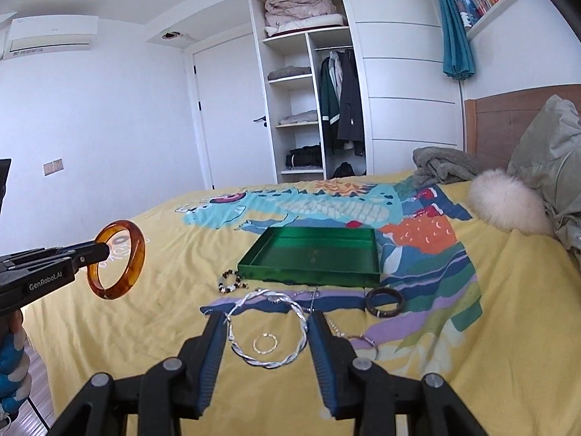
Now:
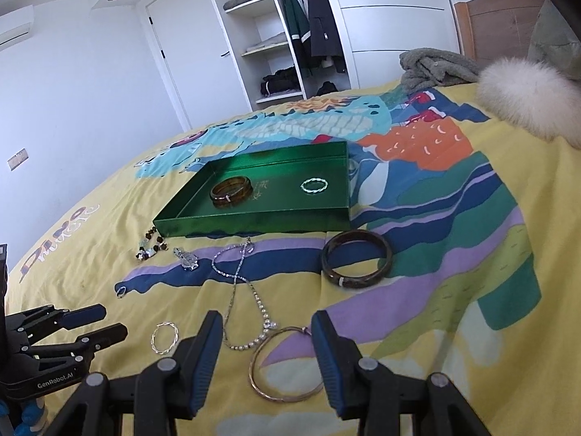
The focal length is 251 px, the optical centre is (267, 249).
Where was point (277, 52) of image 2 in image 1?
[305, 128]
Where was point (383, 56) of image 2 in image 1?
[398, 146]
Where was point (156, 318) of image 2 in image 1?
[254, 331]
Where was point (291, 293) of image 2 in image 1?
[349, 319]
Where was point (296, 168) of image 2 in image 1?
[340, 244]
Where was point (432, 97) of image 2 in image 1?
[435, 195]
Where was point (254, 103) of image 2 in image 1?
[279, 173]
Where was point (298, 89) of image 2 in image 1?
[319, 167]
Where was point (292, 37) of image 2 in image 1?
[323, 118]
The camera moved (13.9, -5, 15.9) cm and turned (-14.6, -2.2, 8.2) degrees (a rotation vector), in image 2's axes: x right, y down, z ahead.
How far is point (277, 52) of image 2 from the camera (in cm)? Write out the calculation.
In image 1: (305, 128)
Lens distortion: too large to triangulate
Depth: about 156.3 cm
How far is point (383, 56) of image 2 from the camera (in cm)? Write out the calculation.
In image 1: (398, 146)
Lens distortion: too large to triangulate
Depth: about 100.2 cm
